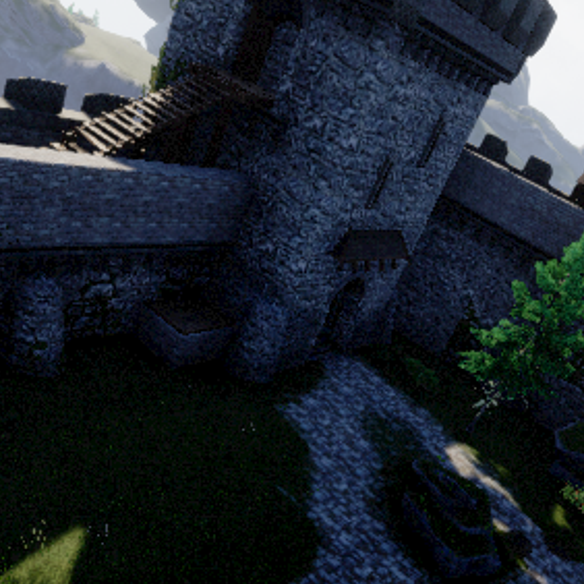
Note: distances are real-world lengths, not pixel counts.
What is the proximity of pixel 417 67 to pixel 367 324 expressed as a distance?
43.0 feet

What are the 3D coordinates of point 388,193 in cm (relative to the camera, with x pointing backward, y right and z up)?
(-2841, 414, 397)

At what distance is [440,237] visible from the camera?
37.4 m

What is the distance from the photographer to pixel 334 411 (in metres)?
26.6

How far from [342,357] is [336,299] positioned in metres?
2.85

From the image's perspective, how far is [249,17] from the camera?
87.8ft

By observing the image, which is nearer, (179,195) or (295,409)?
(179,195)

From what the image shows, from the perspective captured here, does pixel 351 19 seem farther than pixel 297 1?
No

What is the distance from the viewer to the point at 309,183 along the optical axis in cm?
2537

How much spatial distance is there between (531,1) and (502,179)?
9609 millimetres

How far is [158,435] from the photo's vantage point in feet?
69.3

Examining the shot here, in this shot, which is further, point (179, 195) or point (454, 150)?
point (454, 150)

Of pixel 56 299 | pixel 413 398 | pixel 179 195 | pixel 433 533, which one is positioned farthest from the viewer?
pixel 413 398

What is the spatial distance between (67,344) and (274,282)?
26.4 ft

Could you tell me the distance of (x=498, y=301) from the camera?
3561cm

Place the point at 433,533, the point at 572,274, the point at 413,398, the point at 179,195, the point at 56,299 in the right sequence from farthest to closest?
the point at 413,398, the point at 572,274, the point at 179,195, the point at 56,299, the point at 433,533

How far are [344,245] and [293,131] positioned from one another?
4.76 m

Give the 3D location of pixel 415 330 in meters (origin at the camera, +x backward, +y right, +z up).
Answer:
(-38.67, 7.36, -2.38)

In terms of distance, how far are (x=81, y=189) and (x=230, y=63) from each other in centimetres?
963

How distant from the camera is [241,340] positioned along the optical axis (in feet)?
87.2

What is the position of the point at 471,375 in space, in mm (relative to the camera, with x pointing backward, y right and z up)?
(-36750, 10277, -4850)

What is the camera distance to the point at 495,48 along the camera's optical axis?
91.3 feet

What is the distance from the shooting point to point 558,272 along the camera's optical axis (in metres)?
27.1
